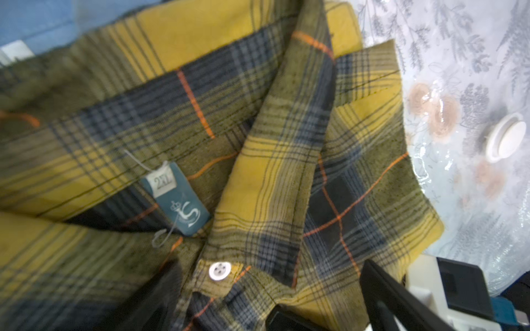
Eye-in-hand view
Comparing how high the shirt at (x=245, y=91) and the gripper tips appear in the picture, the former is higher.
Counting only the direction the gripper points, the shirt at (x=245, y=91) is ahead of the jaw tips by 3 cm.
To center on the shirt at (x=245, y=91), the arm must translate left.
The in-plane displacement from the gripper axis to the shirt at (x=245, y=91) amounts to 1 cm to the left and 8 cm up.
